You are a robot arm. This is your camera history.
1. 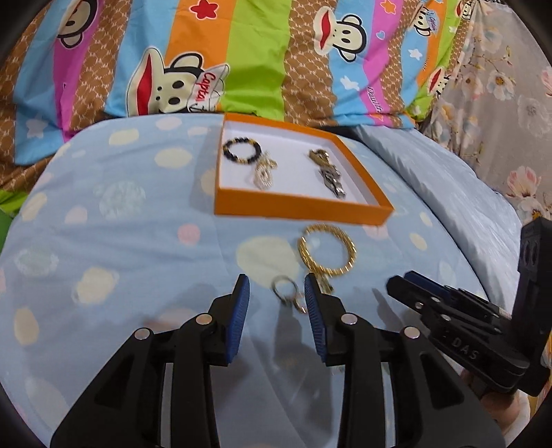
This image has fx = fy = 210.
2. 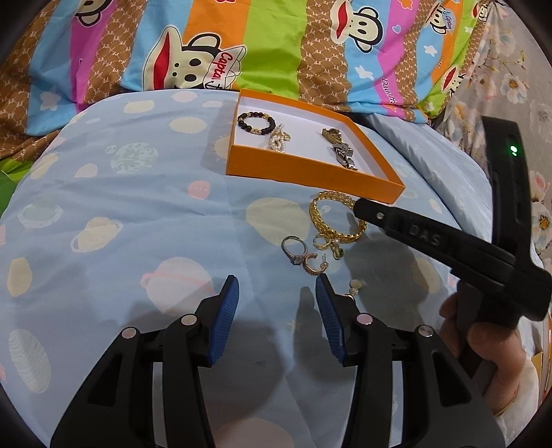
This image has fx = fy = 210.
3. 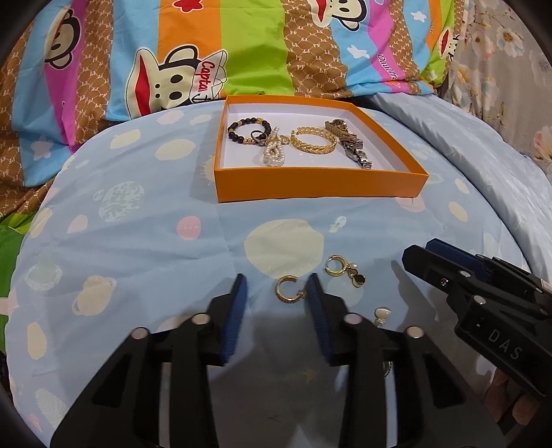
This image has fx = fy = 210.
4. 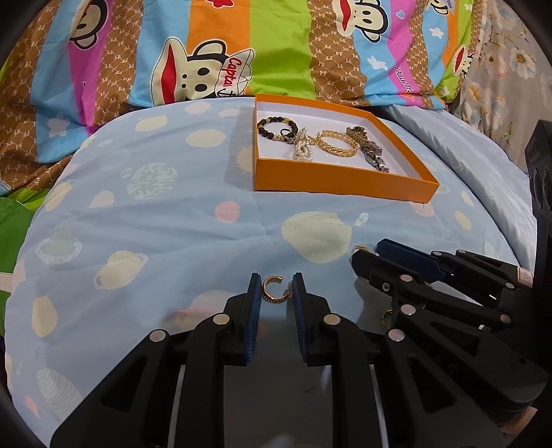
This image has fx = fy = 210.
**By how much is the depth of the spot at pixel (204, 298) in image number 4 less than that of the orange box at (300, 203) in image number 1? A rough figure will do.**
0.08 m

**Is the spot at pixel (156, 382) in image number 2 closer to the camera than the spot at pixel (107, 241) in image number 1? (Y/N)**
Y

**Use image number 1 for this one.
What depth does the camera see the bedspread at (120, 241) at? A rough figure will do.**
Approximately 0.14 m

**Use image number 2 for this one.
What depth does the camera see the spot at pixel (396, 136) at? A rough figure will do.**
Approximately 0.42 m

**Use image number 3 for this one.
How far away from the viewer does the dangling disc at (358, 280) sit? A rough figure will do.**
Approximately 0.13 m

